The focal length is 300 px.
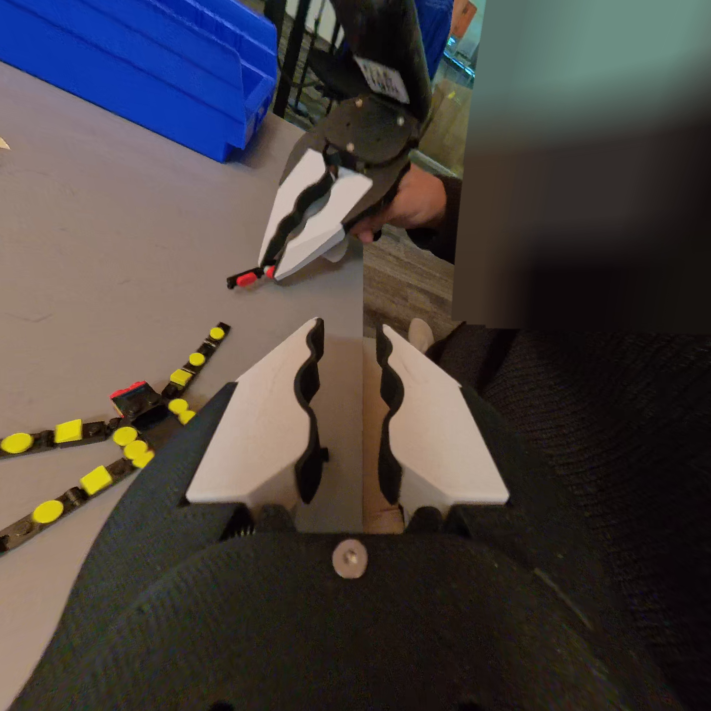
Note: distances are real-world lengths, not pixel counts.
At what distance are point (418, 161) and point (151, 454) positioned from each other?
4329 mm

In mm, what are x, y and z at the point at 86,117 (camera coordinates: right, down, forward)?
(-248, -219, 275)

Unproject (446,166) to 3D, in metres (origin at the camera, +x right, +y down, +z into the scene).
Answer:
(1.195, -2.486, 3.922)

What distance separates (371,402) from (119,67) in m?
0.372

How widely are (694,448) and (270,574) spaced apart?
182 millimetres

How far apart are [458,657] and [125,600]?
0.170 ft

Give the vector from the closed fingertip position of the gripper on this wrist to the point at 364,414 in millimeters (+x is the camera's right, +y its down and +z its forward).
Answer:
(7, 60, 81)

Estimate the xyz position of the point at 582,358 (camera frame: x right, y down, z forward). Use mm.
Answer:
(150, 2, 197)

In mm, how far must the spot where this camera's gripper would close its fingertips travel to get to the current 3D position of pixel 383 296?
1474

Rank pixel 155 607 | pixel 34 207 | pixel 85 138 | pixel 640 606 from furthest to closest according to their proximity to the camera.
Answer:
pixel 85 138
pixel 34 207
pixel 640 606
pixel 155 607

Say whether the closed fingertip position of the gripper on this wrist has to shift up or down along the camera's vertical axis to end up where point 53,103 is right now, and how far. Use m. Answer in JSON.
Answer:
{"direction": "up", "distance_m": 0.210}

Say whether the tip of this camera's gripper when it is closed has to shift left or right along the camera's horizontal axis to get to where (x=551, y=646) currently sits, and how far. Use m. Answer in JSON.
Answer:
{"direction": "right", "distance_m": 0.027}

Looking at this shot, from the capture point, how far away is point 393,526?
7.48 inches

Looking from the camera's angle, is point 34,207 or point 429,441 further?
point 34,207

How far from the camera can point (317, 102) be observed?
2.924m

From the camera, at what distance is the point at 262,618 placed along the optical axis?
0.044 m

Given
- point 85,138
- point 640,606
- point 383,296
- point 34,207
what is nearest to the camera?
point 640,606

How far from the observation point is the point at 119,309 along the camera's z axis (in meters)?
0.186

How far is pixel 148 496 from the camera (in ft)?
0.208

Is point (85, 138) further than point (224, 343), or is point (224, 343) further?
point (85, 138)

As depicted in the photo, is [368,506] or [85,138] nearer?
[368,506]

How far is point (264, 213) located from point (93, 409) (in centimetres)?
24.6

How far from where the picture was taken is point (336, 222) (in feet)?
0.728

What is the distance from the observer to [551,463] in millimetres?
184

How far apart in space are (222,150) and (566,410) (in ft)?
1.306

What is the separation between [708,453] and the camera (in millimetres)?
125

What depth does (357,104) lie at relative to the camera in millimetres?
237
